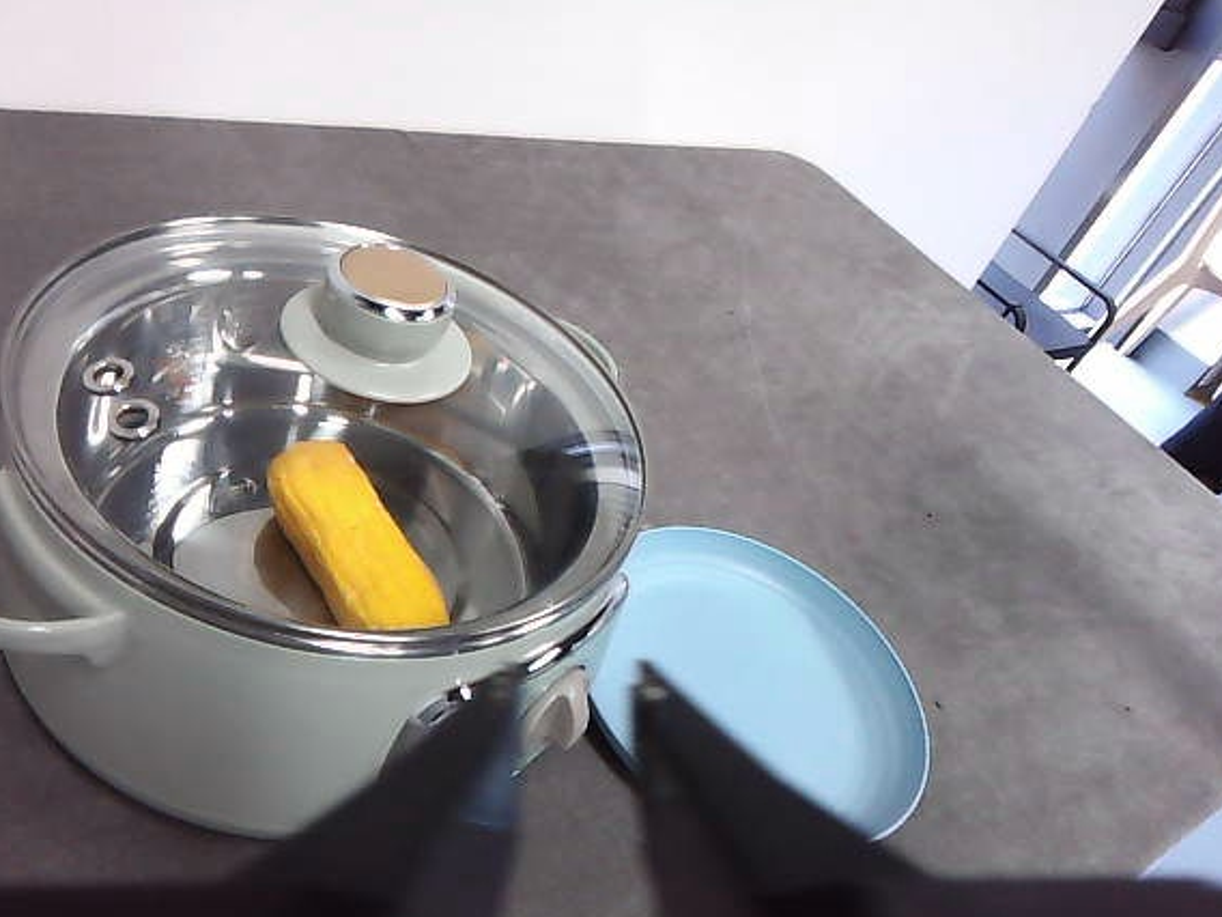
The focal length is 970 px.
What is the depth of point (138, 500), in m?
0.40
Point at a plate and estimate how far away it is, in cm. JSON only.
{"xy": [745, 629], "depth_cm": 55.2}
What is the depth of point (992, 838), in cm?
50.9
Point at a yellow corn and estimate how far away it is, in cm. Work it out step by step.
Position in the image: (373, 575)
Edge pixels: (309, 570), (392, 520)
Apparent size = sqrt((392 - 309)**2 + (570 - 520)**2) = 97 px
Physical size ~ 4.1 cm
Depth = focal length * physical size / apparent size = 970 * 4.1 / 97 = 41.0 cm
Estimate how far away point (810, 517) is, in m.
0.66
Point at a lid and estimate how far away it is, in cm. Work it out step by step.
Position in the image: (196, 345)
Edge pixels: (2, 398), (641, 473)
Apparent size = sqrt((641 - 2)**2 + (473 - 398)**2) = 643 px
Physical size ~ 24.1 cm
Depth = focal length * physical size / apparent size = 970 * 24.1 / 643 = 36.4 cm
